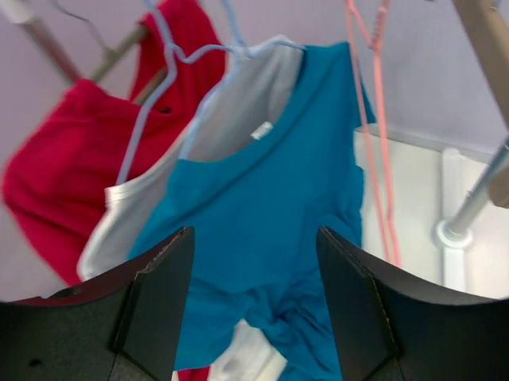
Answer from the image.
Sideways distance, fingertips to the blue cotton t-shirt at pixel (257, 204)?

Right by 0.2 centimetres.

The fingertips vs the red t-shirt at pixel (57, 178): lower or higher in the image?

Lower.

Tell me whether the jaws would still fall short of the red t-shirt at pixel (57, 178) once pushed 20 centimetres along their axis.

No.

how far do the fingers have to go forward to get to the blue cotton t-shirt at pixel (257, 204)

Around 15.6 centimetres.

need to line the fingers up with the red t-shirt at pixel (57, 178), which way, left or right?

Left.

